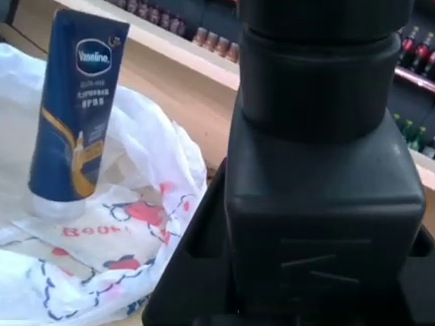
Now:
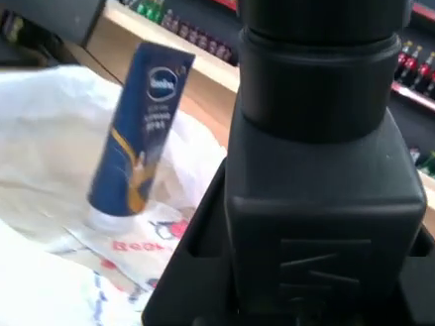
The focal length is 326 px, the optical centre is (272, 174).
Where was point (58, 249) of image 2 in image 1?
[1, 242]
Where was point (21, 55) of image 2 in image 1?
out of view
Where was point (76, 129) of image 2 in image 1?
[7, 113]
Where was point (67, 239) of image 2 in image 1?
[11, 230]
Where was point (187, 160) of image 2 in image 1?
[137, 138]
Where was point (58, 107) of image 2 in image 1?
out of view
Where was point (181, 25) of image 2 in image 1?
out of view
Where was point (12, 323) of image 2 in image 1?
out of view
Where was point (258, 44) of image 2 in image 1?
on the gripper
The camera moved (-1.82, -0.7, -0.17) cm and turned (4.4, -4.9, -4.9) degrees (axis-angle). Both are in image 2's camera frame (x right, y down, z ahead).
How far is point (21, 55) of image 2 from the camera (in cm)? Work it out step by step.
In image 1: out of view, so can't triangulate
Estimated depth ≈ 58.1 cm
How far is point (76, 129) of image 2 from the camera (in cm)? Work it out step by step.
In image 1: (7, 113)
Lens distortion: small
With the camera's turn undone = (7, 113) rotated by (-4.4, 4.9, 4.9) degrees = (58, 122)
Disparity in x = 58 - 76 = -18 px
Pixels from centre = 58 - 272 = -214 px
Depth = (focal length · move right - pixels from centre · move ahead) / disparity = (326 · (-1.82) - (-214) · (-0.17)) / (-18) = (-593.32 - 36.38) / (-18) = -629.7 / (-18) = 35.0 cm
